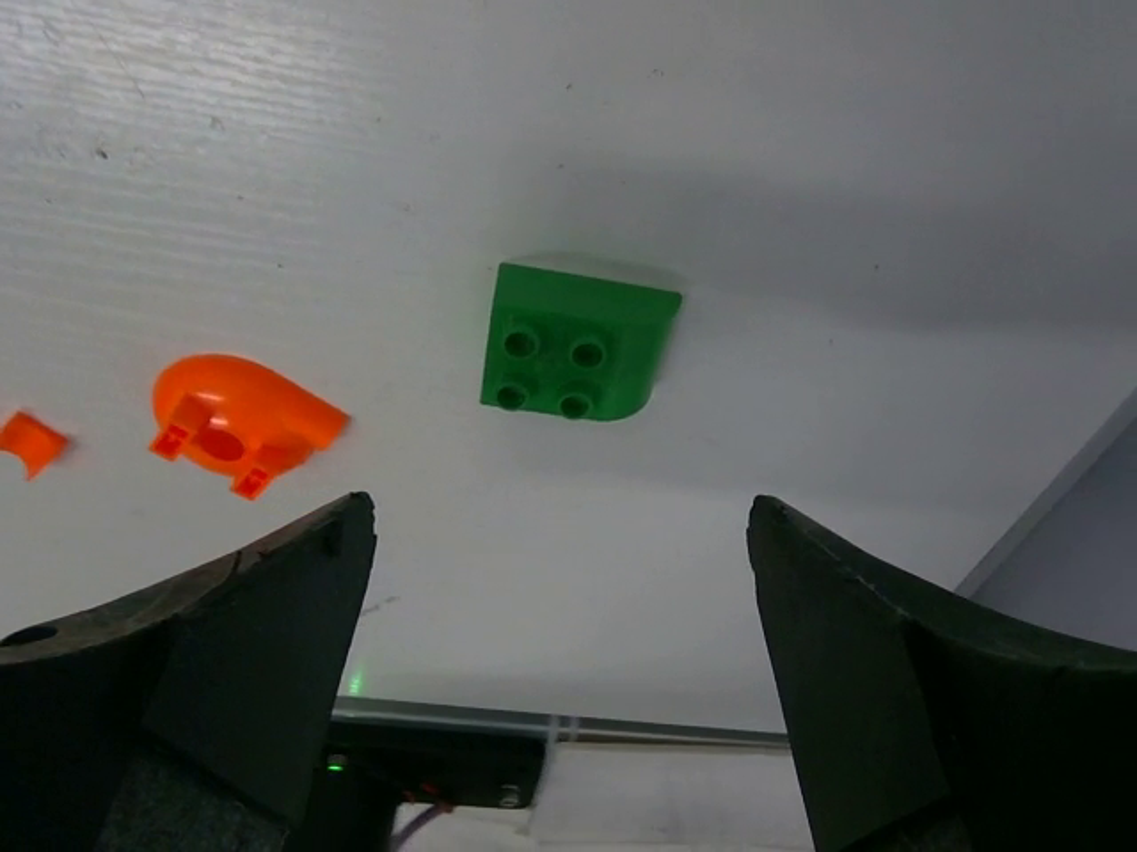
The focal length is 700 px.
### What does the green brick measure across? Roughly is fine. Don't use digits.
four centimetres

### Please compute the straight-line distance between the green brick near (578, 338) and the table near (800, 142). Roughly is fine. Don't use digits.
seven centimetres

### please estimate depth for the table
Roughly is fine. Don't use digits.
fifteen centimetres

